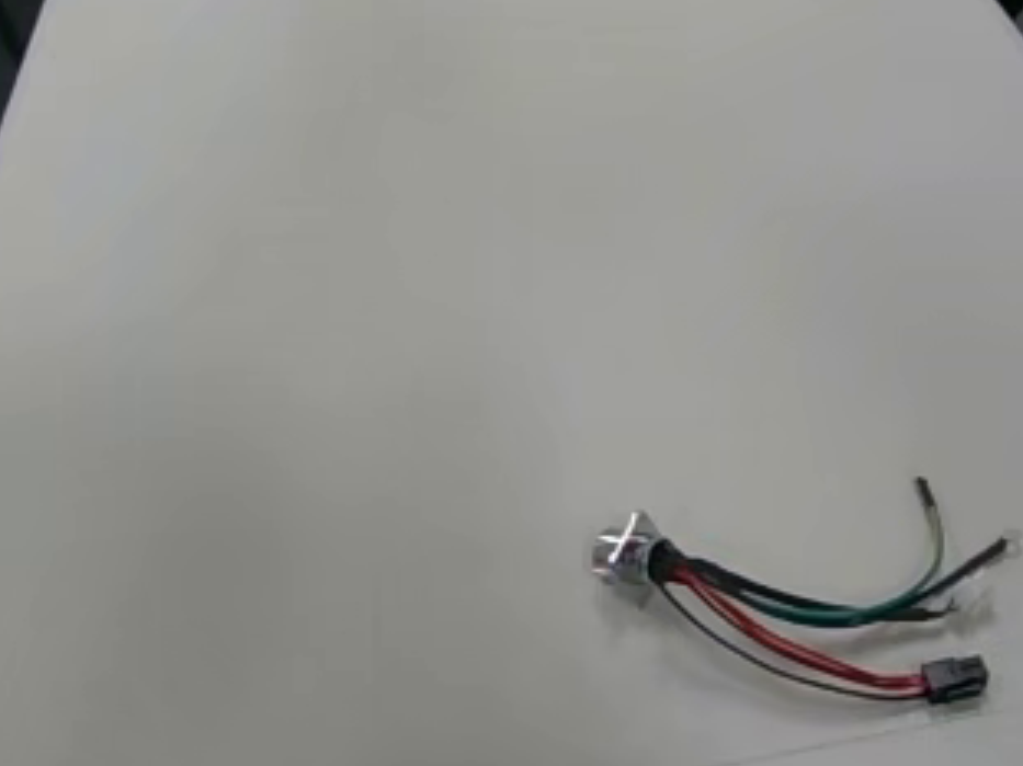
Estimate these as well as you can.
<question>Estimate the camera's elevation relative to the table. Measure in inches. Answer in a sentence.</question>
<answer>The camera is at 18.5 in.</answer>
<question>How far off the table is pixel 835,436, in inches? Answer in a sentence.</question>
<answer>Its height is 0.0 in.</answer>
